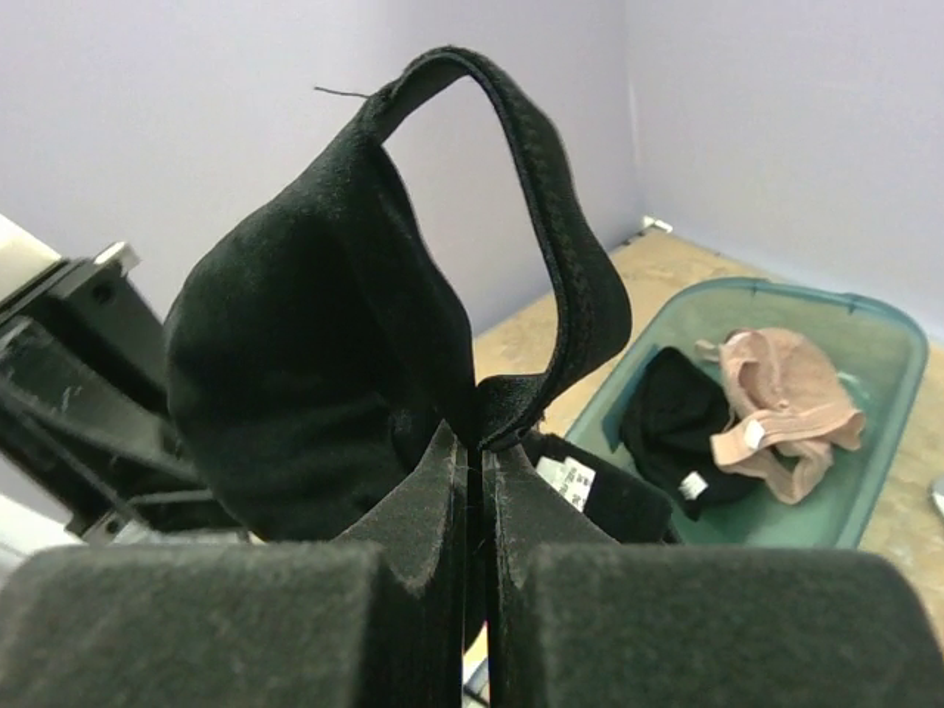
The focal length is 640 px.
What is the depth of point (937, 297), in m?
0.68
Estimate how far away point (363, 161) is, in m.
0.12
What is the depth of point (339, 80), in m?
0.69
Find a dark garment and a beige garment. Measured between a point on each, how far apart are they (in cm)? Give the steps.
Dark garment: pixel (671, 415), depth ~ 62.9 cm
Beige garment: pixel (776, 390), depth ~ 60.8 cm
Gap across the image ~ 9.8 cm
Depth gap = 62.9 - 60.8 = 2.1 cm
Distance = sqrt(gap across the image**2 + depth gap**2) = sqrt(9.8**2 + 2.1**2) = 10.0 cm
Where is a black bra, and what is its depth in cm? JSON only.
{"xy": [319, 370], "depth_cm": 13.7}
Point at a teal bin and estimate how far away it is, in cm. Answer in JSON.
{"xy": [878, 347], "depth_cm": 62.1}
